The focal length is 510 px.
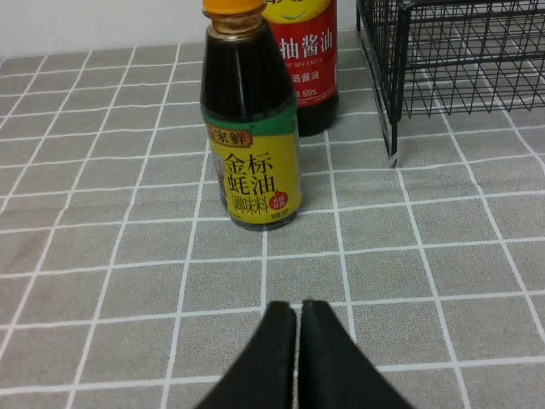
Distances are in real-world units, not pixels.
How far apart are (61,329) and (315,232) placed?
0.530 feet

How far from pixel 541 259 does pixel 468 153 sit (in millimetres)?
109

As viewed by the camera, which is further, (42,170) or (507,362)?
(42,170)

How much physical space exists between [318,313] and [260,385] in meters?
0.029

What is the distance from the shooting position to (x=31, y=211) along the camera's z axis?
37.9cm

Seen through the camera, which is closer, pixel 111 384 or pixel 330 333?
pixel 330 333

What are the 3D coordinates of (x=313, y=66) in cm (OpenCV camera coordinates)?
(3.0, -10.0, 37.5)

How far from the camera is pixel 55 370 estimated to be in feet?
0.899

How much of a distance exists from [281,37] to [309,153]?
9.0 cm

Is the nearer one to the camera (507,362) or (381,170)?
(507,362)

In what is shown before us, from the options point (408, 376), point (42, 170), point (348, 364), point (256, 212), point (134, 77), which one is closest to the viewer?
point (348, 364)

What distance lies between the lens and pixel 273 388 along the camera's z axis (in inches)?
3.09

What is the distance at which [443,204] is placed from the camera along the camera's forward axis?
0.341 metres

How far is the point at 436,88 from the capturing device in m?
0.453

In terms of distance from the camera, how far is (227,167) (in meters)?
0.308

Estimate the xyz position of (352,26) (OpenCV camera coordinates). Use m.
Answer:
(0.087, -0.195, 0.563)

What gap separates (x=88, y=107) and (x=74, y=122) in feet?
0.090

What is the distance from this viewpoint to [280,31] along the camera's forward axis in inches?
14.04

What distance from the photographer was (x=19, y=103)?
0.509 metres

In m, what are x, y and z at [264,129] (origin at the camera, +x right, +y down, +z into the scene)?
(-0.005, -0.042, 0.288)

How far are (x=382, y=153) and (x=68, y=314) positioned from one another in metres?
0.244

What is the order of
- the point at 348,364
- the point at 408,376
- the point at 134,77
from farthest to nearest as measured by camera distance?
the point at 134,77 → the point at 408,376 → the point at 348,364

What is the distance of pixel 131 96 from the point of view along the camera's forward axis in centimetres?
50.0
